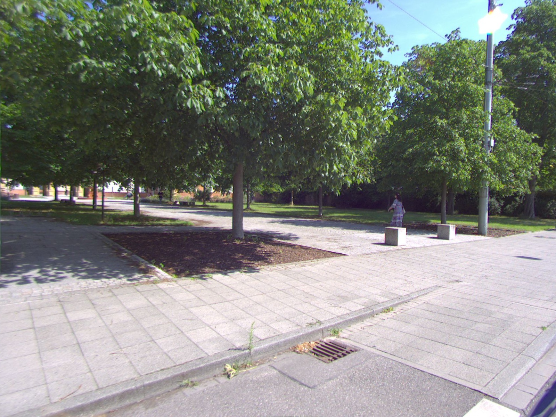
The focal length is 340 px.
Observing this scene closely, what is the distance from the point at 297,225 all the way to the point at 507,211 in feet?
77.3

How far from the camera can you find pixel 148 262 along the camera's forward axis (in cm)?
656

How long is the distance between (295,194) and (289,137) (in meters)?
44.6

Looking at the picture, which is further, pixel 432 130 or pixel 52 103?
pixel 432 130

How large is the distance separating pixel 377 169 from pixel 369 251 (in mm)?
9208

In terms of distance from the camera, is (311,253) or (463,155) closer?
(311,253)

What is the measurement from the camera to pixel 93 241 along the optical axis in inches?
333

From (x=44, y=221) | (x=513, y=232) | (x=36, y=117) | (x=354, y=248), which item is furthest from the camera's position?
(x=513, y=232)

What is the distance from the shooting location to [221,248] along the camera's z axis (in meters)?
7.82

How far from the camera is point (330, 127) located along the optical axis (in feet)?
19.9

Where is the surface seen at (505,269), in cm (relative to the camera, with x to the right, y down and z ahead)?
(478, 123, 708)

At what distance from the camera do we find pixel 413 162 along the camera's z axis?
44.9 feet

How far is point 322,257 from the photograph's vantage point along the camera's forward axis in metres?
7.48

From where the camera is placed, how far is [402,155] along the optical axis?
15.6 metres

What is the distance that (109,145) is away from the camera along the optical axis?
8.85m

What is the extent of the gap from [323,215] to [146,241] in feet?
49.7

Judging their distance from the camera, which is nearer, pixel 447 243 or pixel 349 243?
pixel 349 243

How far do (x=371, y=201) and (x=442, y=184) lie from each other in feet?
73.4

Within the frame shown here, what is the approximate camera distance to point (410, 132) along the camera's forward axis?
1758 centimetres

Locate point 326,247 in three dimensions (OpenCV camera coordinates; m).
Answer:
(1.25, 0.97, 8.91)

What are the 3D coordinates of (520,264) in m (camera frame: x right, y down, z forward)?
(5.45, 1.22, 7.57)

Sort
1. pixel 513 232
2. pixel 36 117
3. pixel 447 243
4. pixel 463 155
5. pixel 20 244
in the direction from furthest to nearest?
pixel 513 232 > pixel 463 155 > pixel 447 243 > pixel 20 244 > pixel 36 117

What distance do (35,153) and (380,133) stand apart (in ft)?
52.7
